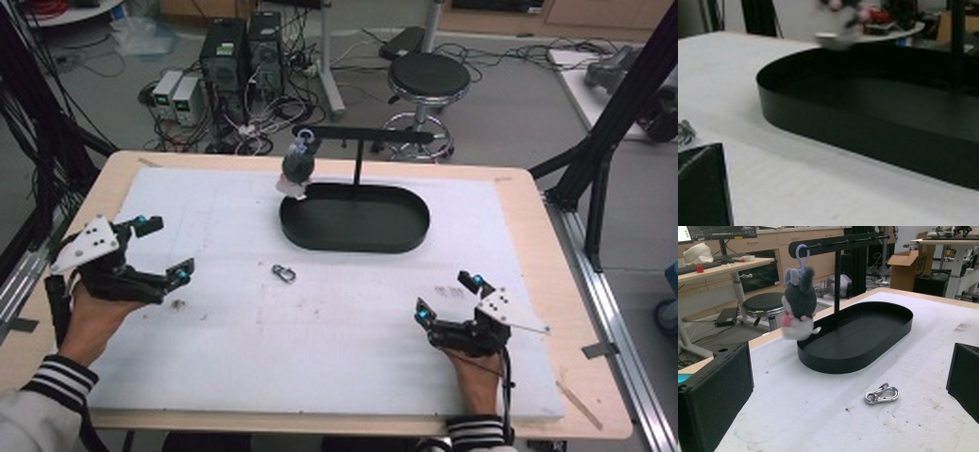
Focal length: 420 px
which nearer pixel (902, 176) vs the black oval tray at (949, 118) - Pixel (902, 176).
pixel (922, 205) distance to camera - 0.216 m.
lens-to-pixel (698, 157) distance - 0.085 m.
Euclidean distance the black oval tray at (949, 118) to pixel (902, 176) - 0.090 m.
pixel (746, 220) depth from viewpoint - 0.223 m.
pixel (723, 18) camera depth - 1.468 m.
